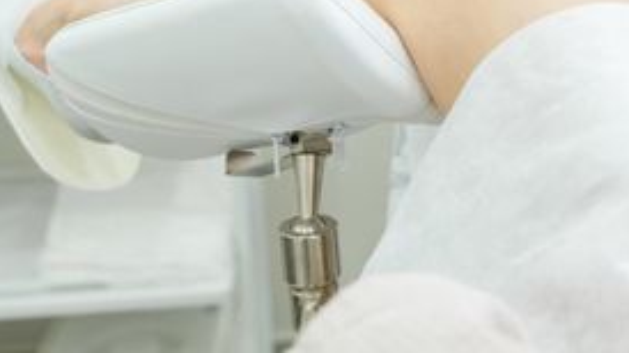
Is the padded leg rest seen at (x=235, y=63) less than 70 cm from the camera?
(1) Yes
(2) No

2

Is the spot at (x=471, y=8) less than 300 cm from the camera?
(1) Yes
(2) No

1

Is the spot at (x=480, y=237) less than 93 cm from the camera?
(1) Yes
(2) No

2

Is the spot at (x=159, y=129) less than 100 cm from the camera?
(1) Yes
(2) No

2

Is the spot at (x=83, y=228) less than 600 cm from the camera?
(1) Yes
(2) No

1

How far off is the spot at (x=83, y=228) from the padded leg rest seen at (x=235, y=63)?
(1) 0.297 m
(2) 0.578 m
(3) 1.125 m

3

